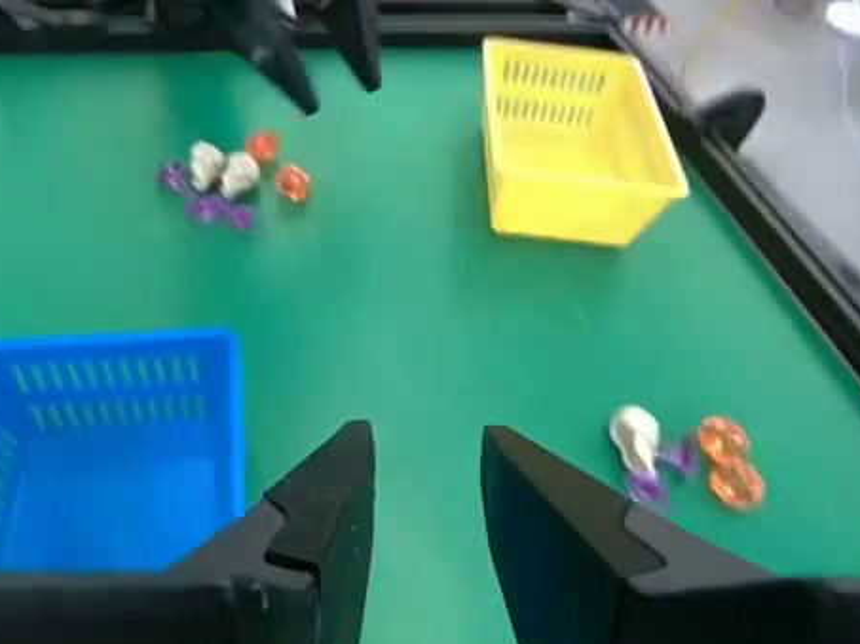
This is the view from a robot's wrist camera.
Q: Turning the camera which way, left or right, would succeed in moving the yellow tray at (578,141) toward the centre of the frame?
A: right
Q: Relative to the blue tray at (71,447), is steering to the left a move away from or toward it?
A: toward
